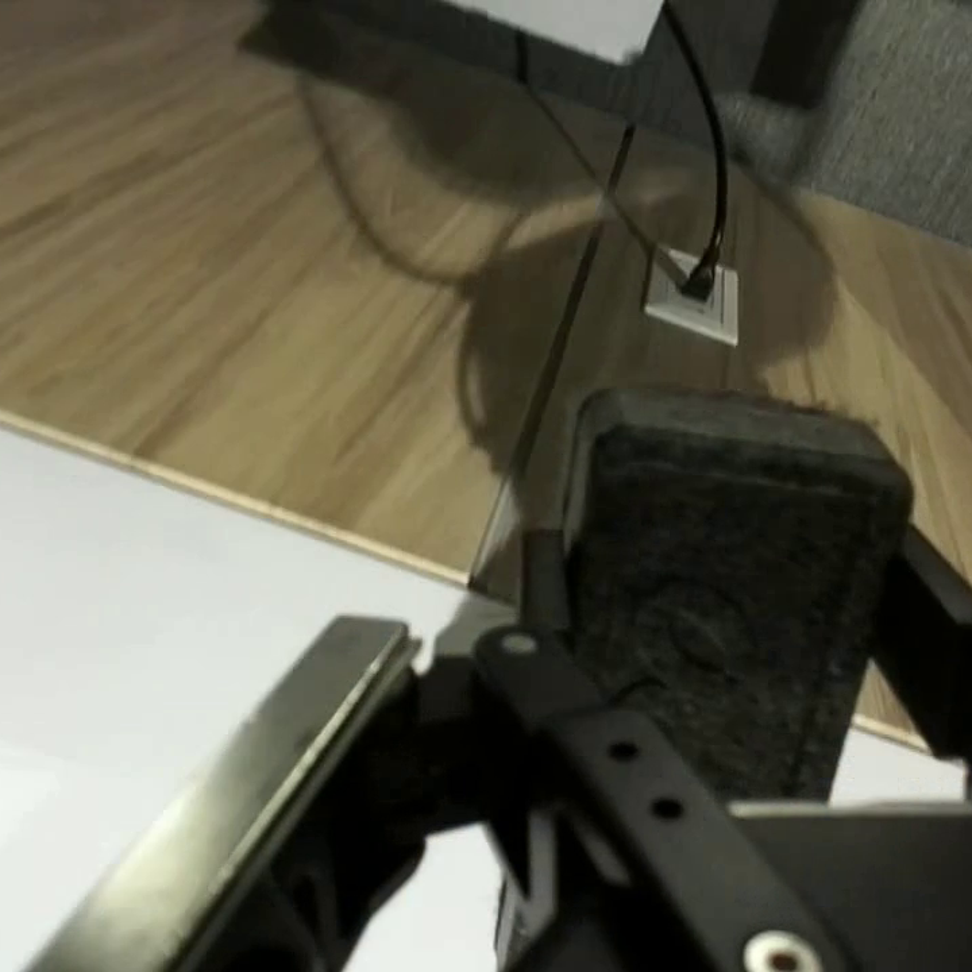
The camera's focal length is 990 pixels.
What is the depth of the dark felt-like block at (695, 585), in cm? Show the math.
Physical size ≈ 4.9 cm
Opposite edges: (552, 551), (873, 628)
Apparent size = √((873 − 552)² + (628 − 551)²) = 330 px
Depth = focal length × physical size / apparent size = 990 × 4.9 / 330 = 14.7 cm
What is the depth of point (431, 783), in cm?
11.7
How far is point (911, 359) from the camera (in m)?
0.905
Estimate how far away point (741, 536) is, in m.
0.143
